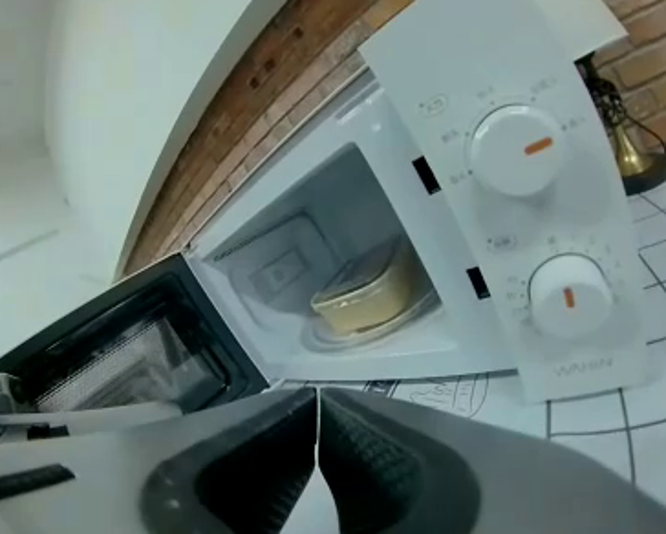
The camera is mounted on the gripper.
viewer distance to the spot at pixel [213, 202]: 103.2 cm
viewer distance to the spot at pixel [196, 383]: 34.1 cm
viewer distance to the spot at pixel [322, 150]: 19.1 cm
